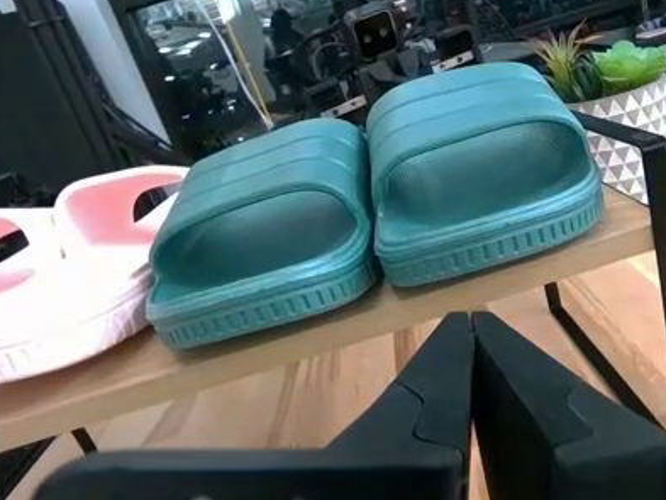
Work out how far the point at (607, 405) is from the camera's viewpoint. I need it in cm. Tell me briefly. Roughly 6.3 centimeters.
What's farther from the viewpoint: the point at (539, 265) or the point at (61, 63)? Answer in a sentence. The point at (61, 63) is more distant.
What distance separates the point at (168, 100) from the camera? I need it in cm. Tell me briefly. 388.6 centimeters, roughly.
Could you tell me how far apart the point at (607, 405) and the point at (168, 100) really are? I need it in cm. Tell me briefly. Straight line: 411.2 centimeters.
